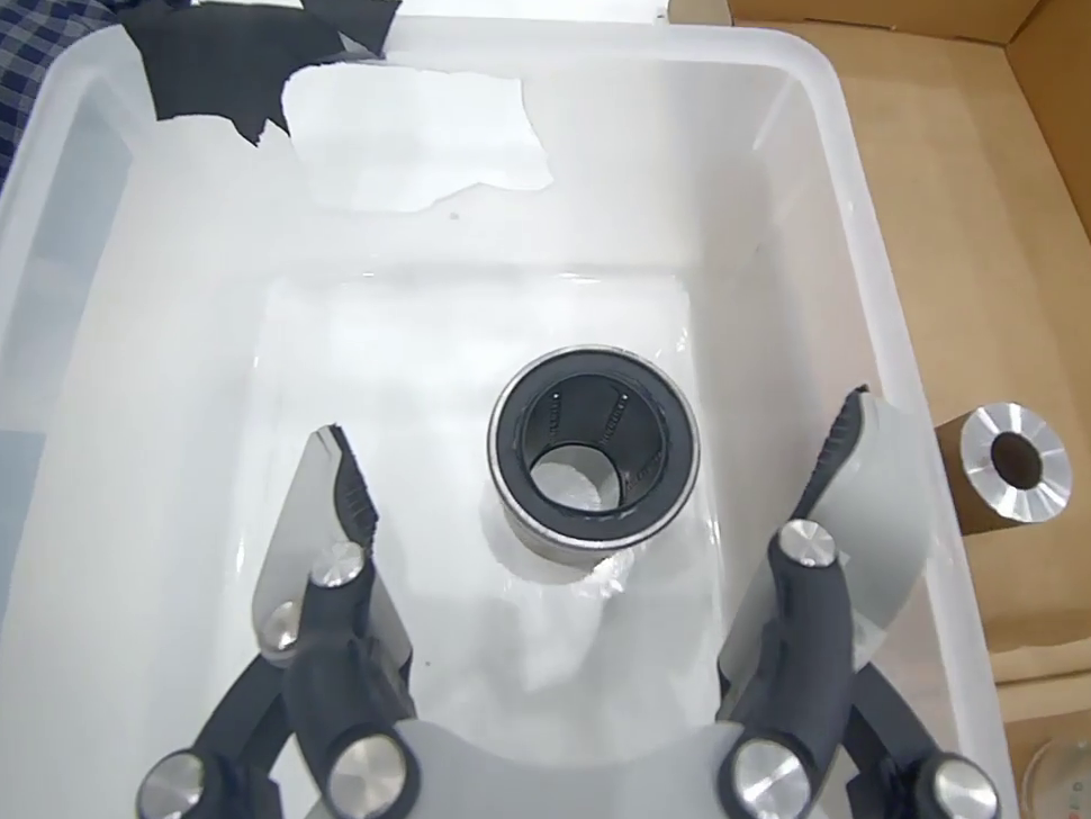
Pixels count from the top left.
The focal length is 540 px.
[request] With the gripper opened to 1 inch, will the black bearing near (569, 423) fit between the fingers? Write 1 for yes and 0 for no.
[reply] 0
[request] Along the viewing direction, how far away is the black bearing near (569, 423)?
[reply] Around 15.2 centimetres
